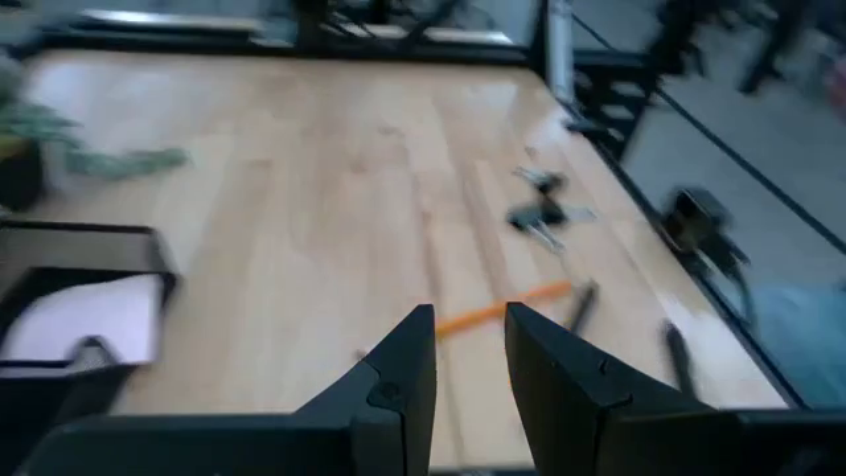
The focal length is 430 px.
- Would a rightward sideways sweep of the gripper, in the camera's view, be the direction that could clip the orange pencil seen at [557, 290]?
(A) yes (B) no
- (A)
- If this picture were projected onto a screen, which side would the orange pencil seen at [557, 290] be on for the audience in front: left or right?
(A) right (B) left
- (A)
